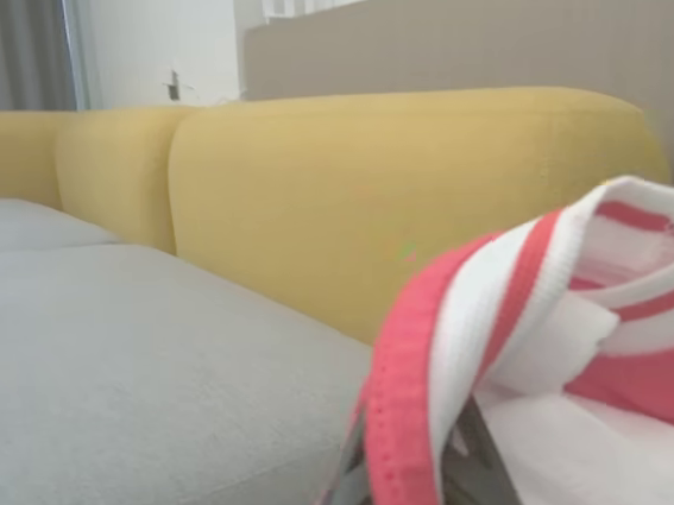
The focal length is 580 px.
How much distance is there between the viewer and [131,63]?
2.543 meters

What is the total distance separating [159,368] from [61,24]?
312.3cm

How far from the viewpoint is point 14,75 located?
3.194 m

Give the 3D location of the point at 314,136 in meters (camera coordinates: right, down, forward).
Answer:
(-0.031, -0.180, 0.965)

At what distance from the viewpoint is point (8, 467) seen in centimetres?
50.0

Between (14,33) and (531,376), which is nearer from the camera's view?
(531,376)

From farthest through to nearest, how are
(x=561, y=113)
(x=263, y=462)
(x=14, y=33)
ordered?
(x=14, y=33) → (x=561, y=113) → (x=263, y=462)

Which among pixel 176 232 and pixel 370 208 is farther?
pixel 176 232

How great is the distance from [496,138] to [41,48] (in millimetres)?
3155

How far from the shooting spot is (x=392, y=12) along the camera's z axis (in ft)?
3.754

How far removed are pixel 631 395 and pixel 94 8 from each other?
3.120 m

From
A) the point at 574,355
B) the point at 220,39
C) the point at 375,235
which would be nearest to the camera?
the point at 574,355

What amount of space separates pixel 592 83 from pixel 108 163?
1424 millimetres

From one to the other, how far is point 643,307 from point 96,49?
3151 mm

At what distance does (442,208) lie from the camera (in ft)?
2.343

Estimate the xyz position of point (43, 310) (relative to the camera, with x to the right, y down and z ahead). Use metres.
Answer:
(-0.414, 0.086, 0.881)

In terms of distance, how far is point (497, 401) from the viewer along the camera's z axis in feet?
0.311

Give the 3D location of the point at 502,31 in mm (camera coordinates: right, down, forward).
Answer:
(259, -342, 927)

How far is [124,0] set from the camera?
8.215 ft

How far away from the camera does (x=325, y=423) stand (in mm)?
575

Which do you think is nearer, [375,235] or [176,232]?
[375,235]

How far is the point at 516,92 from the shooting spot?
719 mm

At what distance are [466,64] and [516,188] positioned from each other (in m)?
0.428
